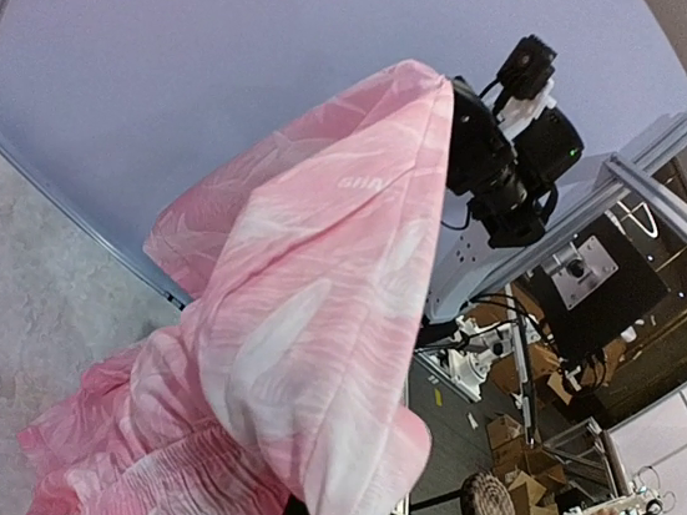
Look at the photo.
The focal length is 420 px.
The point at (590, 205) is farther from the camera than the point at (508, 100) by 28.4cm.
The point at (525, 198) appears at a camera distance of 41.7cm.
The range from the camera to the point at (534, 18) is 48.8cm.
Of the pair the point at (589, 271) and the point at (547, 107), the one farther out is the point at (589, 271).
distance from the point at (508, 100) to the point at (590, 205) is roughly 38.8cm
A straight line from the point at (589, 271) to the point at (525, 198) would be 33.8cm long.
